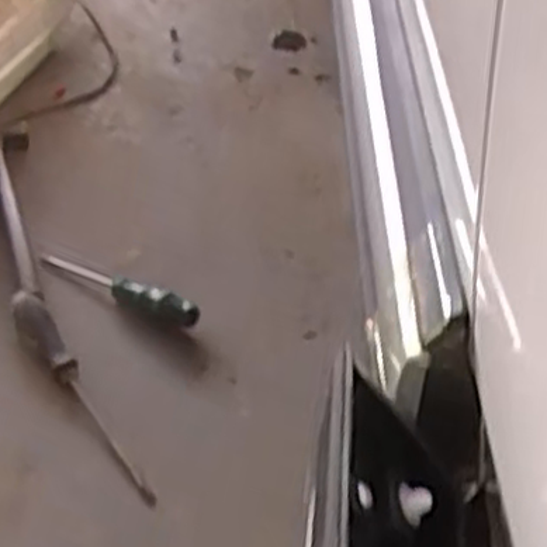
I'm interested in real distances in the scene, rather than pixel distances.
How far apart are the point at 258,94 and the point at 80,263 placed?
0.38 m

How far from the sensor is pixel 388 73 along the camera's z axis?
0.57m

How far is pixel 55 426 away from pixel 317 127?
0.55 m

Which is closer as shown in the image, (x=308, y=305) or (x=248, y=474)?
(x=248, y=474)

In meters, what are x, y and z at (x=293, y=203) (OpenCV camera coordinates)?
(0.023, -0.082, 1.163)

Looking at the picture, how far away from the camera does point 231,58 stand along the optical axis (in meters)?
1.35

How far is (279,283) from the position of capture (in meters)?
1.06

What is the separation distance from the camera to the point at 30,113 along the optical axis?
1.21m

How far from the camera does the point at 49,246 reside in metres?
1.07

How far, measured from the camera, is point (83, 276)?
1.04m

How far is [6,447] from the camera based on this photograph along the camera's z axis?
0.89m

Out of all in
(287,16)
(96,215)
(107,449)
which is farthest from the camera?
(287,16)

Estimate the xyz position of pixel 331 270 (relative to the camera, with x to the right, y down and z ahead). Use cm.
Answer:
(6.1, -0.3, 106.6)

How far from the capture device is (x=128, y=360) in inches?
39.05

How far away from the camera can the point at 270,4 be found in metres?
1.48

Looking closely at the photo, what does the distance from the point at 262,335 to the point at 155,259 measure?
14.9cm

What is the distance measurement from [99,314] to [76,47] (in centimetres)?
48.9

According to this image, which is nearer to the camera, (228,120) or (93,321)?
(93,321)

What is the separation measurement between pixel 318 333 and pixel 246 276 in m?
0.10

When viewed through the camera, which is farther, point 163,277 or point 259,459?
point 163,277

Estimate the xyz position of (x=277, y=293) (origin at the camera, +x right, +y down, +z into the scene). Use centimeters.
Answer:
(0.4, 2.1, 104.9)

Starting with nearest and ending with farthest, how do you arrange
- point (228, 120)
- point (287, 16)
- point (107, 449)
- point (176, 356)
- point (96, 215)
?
point (107, 449)
point (176, 356)
point (96, 215)
point (228, 120)
point (287, 16)

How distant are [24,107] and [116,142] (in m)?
0.15
